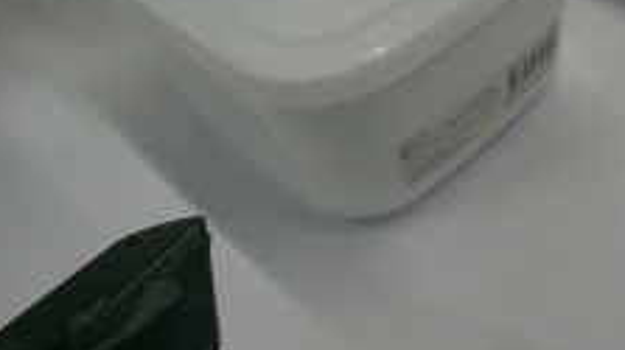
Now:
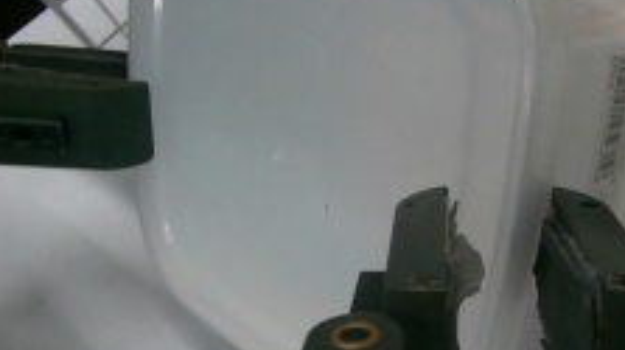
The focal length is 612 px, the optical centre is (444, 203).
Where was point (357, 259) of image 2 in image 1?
out of view
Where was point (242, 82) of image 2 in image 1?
out of view
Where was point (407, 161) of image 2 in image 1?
out of view
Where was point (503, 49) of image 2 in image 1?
out of view
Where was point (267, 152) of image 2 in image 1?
out of view
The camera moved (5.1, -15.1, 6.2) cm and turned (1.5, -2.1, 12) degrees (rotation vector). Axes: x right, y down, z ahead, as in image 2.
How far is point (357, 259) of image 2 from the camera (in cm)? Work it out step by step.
Same point in image 1: out of view, so can't triangulate
Estimated depth ≈ 14.1 cm
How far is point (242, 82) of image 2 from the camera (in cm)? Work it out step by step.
Same point in image 1: out of view, so can't triangulate
Estimated depth ≈ 15.7 cm
